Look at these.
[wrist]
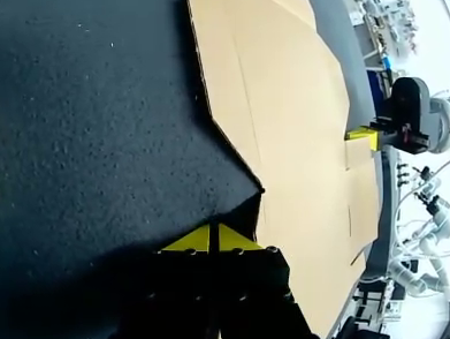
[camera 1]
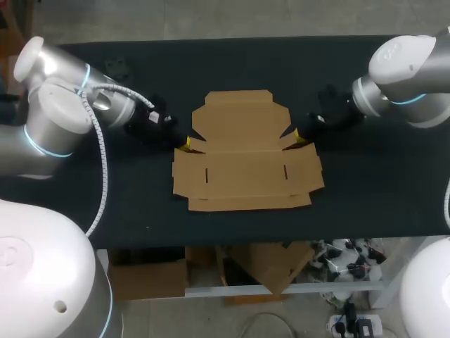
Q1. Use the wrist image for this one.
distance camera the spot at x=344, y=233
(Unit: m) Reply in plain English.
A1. 0.249 m, roughly.

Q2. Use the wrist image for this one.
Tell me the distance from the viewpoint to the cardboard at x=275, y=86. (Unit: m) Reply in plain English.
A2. 0.149 m from the camera.

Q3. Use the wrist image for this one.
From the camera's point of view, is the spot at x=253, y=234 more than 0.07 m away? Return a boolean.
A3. True

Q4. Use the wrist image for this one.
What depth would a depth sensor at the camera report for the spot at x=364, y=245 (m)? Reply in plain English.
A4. Approximately 0.308 m.

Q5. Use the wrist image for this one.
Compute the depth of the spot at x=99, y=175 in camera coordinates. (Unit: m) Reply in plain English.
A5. Maybe 0.070 m.

